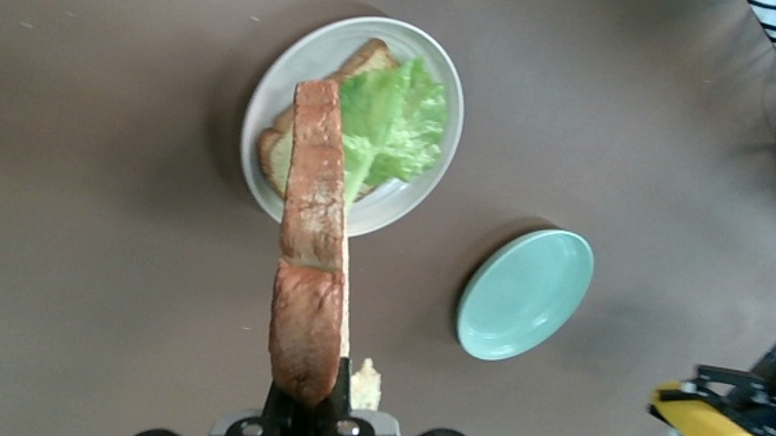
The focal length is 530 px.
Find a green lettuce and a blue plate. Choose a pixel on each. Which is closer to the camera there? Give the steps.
Green lettuce: at (394, 111), depth ≈ 42.3 cm
Blue plate: at (525, 291), depth ≈ 69.1 cm
Compare the depths: 42.3 < 69.1
Closer: green lettuce
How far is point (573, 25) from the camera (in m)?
0.512
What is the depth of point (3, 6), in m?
0.325
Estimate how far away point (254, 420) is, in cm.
11.9
